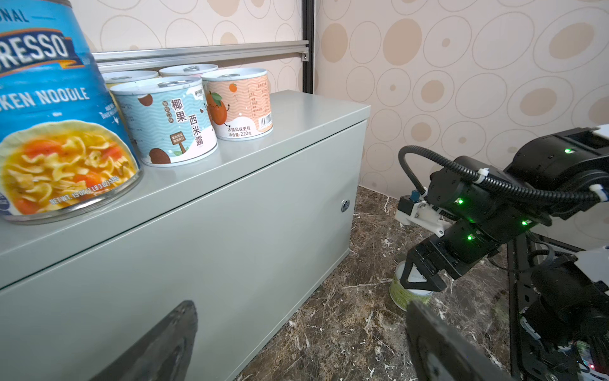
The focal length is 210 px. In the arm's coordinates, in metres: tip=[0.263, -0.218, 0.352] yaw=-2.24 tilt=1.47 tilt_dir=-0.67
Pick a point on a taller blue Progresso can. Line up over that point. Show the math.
Taller blue Progresso can: pixel (68, 164)
Going straight down, the gripper lands: below the image
Offset right in the image ≈ -0.140 m
Offset up in the image ≈ 0.068 m
Image right, in the arm's axes = (cos(yaw), sin(yaw)) = (cos(-2.24), sin(-2.24)) = (-0.620, -0.784)
Image up, in the arm's axes = (-sin(yaw), cos(yaw)) = (0.784, -0.620)
Move = offset right * image right + offset up * image up = -0.140 * (-0.620, -0.784) + 0.068 * (0.784, -0.620) = (0.140, 0.068) m
New position = tip + move = (0.263, -0.218) + (0.140, 0.068) = (0.403, -0.150) m
Length of the move = sqrt(0.140^2 + 0.068^2) = 0.156 m
Lined up before moving (within 0.02 m)? 0.156 >= 0.02, so no
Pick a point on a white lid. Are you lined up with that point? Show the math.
White lid: pixel (180, 83)
Going straight down, the gripper lands: below the image
Offset right in the image ≈ -0.105 m
Offset up in the image ≈ 0.160 m
Image right, in the arm's axes = (cos(yaw), sin(yaw)) = (cos(-2.24), sin(-2.24)) = (-0.620, -0.784)
Image up, in the arm's axes = (-sin(yaw), cos(yaw)) = (0.784, -0.620)
Move = offset right * image right + offset up * image up = -0.105 * (-0.620, -0.784) + 0.160 * (0.784, -0.620) = (0.191, -0.017) m
New position = tip + move = (0.263, -0.218) + (0.191, -0.017) = (0.454, -0.235) m
Length of the move = sqrt(0.191^2 + (-0.017)^2) = 0.192 m
Lined up (within 0.02 m)? 0.192 >= 0.02, so no
